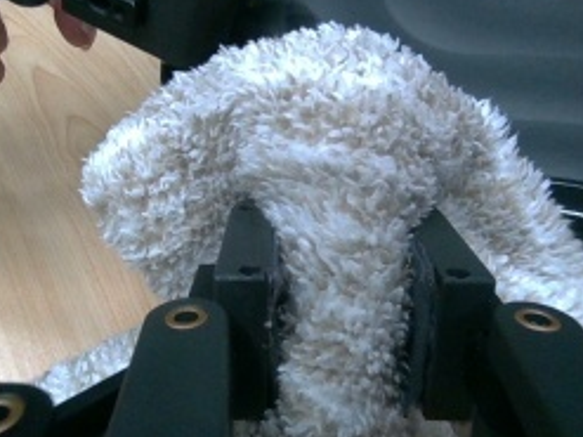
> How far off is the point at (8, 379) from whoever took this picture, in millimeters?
198 mm
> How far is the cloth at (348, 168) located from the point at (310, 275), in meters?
0.020 m
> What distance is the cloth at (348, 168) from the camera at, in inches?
3.5 in
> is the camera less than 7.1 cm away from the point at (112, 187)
no
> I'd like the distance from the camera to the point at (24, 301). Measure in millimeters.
218 mm
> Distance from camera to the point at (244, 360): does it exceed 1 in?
yes
